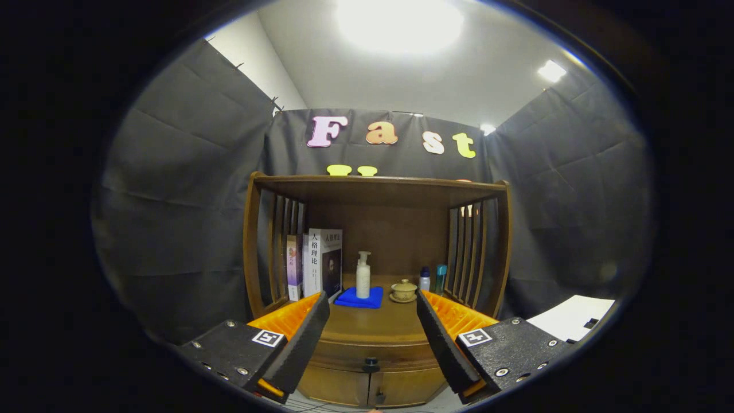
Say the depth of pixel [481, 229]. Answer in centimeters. 41.2 cm
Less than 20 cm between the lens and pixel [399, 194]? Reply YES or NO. NO
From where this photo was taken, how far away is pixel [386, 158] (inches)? 52.2 in
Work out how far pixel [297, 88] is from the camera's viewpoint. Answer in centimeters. 188.7 cm
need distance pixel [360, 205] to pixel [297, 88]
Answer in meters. 2.537 m
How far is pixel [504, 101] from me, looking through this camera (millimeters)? 1509 mm
